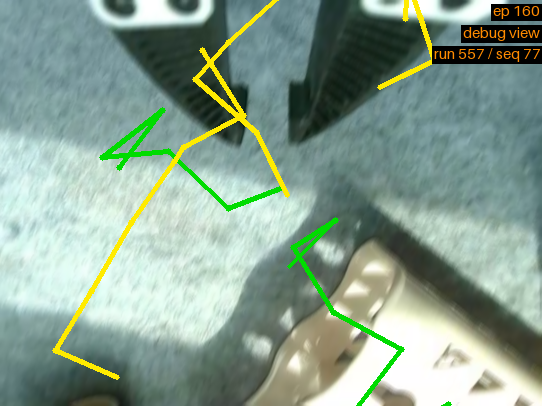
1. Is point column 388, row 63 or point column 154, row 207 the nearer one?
That's point column 388, row 63.
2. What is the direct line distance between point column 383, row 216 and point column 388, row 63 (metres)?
Approximately 0.124 meters.
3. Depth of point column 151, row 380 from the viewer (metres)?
Estimated at 0.227 meters.
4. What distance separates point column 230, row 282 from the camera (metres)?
About 0.215 meters from the camera.
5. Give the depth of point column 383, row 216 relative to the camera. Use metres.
I'd say 0.202 meters.
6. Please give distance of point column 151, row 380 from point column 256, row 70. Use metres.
I get 0.187 meters.
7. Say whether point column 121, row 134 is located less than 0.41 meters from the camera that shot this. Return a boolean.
True
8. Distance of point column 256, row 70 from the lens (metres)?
0.202 meters from the camera.
